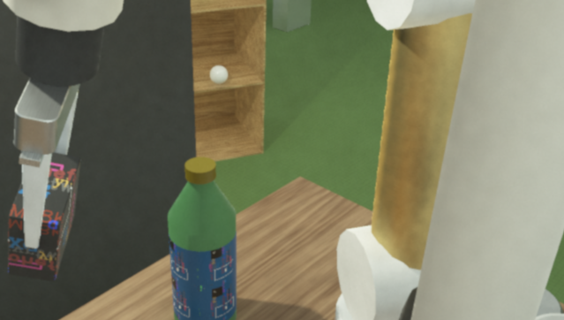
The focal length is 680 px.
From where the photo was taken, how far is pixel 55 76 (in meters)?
0.409

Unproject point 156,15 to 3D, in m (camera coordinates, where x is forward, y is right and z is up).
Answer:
(1.006, -0.188, 0.216)

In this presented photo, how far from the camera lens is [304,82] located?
2827mm

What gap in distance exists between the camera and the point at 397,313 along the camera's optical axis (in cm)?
64.6

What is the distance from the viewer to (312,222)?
35.92 inches

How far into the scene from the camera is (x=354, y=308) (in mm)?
687

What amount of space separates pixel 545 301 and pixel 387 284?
0.219m

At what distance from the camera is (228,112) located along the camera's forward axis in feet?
8.296

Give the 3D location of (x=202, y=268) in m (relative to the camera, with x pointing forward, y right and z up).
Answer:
(0.677, -0.079, -0.108)

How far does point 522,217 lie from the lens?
1.122 feet

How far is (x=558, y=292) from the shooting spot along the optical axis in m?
1.753

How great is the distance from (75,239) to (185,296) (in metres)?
0.409

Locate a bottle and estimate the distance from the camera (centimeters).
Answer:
(203,254), 66.8 centimeters

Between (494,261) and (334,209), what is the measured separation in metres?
0.583

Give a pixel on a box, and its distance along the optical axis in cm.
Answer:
(51, 223), 47.8 cm

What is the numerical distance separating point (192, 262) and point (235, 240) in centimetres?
5.0
